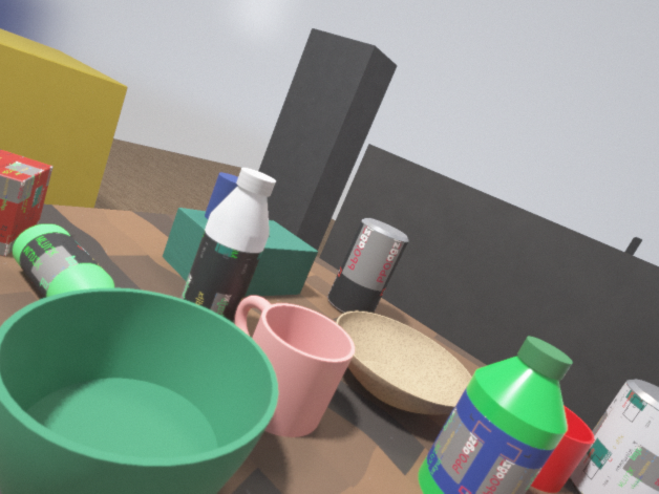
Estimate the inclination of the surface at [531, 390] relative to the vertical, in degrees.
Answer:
Around 36 deg.
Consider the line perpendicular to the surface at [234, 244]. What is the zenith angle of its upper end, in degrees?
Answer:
Around 90 deg.
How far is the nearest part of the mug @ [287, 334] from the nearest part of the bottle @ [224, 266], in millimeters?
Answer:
Around 5 mm.
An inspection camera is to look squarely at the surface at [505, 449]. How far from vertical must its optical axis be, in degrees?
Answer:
Around 90 deg.
